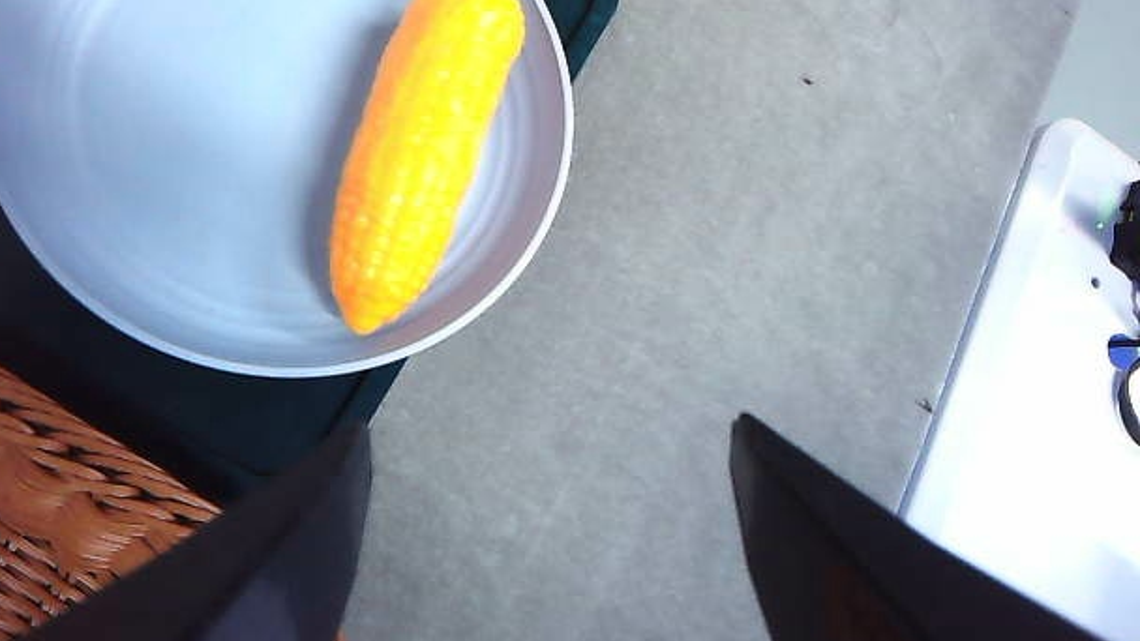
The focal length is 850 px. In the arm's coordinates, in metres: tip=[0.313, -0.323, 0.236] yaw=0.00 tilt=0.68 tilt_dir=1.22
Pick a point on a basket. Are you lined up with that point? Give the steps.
Basket: at (32, 518)
Spot straight below the gripper: (408, 465)
Gap right in the image ~ -0.115 m
Gap up in the image ~ -0.015 m
Image right, in the arm's axes = (cos(yaw), sin(yaw)) = (cos(0.00), sin(0.00)) = (1.000, 0.000)
Image up, in the arm's axes = (-sin(yaw), cos(yaw)) = (0.000, 1.000)
Move = gap right * image right + gap up * image up = -0.115 * (1.000, 0.000) + (-0.015) * (0.000, 1.000) = (-0.115, -0.015) m
Target = tip + move = (0.313, -0.323) + (-0.115, -0.015) = (0.198, -0.338) m
Distance to move = sqrt((-0.115)**2 + (-0.015)**2) = 0.116 m
Lined up (within 0.02 m)? 0.116 >= 0.02, so no
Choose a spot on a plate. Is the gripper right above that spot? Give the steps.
Plate: at (167, 68)
Spot straight below the gripper: (408, 465)
Gap right in the image ~ -0.096 m
Gap up in the image ~ 0.144 m
Image right, in the arm's axes = (cos(yaw), sin(yaw)) = (cos(0.00), sin(0.00)) = (1.000, 0.000)
Image up, in the arm's axes = (-sin(yaw), cos(yaw)) = (0.000, 1.000)
Move = gap right * image right + gap up * image up = -0.096 * (1.000, 0.000) + 0.144 * (0.000, 1.000) = (-0.096, 0.144) m
Target = tip + move = (0.313, -0.323) + (-0.096, 0.144) = (0.217, -0.179) m
Distance to move = sqrt((-0.096)**2 + 0.144**2) = 0.173 m
Lined up (within 0.02 m)? 0.173 >= 0.02, so no
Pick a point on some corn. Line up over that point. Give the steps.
Corn: at (424, 141)
Spot straight below the gripper: (408, 465)
Gap right in the image ~ -0.004 m
Gap up in the image ~ 0.108 m
Image right, in the arm's axes = (cos(yaw), sin(yaw)) = (cos(0.00), sin(0.00)) = (1.000, 0.000)
Image up, in the arm's axes = (-sin(yaw), cos(yaw)) = (0.000, 1.000)
Move = gap right * image right + gap up * image up = -0.004 * (1.000, 0.000) + 0.108 * (0.000, 1.000) = (-0.004, 0.108) m
Target = tip + move = (0.313, -0.323) + (-0.004, 0.108) = (0.309, -0.215) m
Distance to move = sqrt((-0.004)**2 + 0.108**2) = 0.108 m
Already lined up (within 0.02 m)? 0.108 >= 0.02, so no
